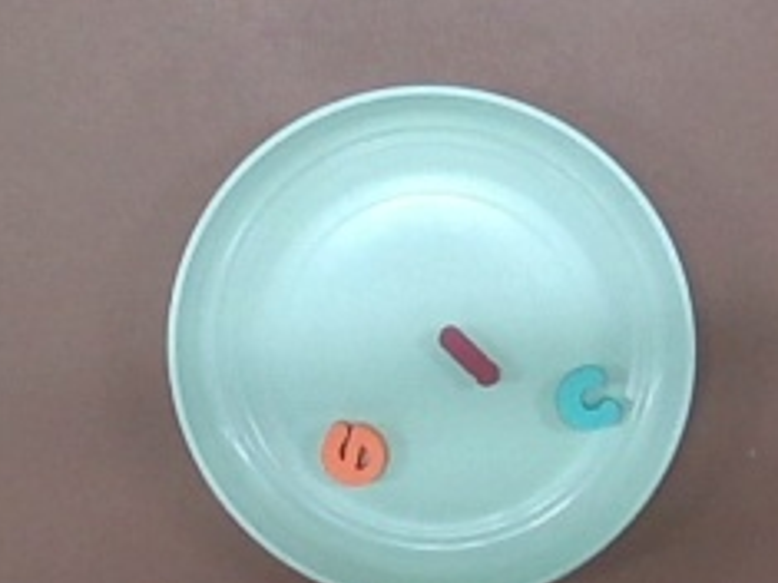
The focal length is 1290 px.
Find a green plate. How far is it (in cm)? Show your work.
Position in the image: (415, 210)
Edge pixels: (170, 347), (693, 347)
Apparent size = 693 - 170 = 523 px
Physical size ≈ 19.5 cm
Depth = focal length × physical size / apparent size = 1290 × 19.5 / 523 = 48.1 cm
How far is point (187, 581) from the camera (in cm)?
52.9
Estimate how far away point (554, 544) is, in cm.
50.8
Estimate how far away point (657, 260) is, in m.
0.472
